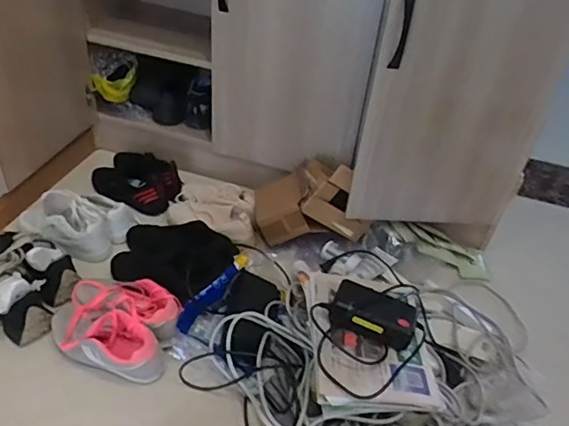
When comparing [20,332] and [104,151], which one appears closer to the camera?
[20,332]

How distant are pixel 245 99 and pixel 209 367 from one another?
0.651 meters

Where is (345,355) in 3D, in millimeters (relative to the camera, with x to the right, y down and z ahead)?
(104, 246, 892)

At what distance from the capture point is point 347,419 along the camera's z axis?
877mm

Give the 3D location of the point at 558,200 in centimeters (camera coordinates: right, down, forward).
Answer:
(85.3, -3.9, 160.6)

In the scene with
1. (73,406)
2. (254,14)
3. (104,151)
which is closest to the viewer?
(73,406)

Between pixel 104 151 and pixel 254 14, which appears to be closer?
pixel 254 14

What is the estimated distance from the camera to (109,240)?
121.0 cm

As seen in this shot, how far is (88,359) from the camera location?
3.215 feet

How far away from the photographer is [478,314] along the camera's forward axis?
1.117 meters

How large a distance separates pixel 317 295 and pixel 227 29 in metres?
0.643

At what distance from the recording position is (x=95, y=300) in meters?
1.032

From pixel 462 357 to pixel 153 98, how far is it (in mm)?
1063

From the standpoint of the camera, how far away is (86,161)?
1.465 meters

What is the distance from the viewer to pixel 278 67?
122.7cm

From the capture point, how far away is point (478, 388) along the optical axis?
1.013 metres

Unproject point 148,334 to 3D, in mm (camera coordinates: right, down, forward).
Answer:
(-257, 230, 978)

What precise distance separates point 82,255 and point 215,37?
592mm

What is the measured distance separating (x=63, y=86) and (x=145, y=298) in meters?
0.627

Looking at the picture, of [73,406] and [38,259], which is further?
[38,259]

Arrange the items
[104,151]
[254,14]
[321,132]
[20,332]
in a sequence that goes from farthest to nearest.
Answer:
[104,151] → [321,132] → [254,14] → [20,332]

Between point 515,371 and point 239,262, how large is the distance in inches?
23.76

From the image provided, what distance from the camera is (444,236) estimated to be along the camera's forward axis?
4.360 ft
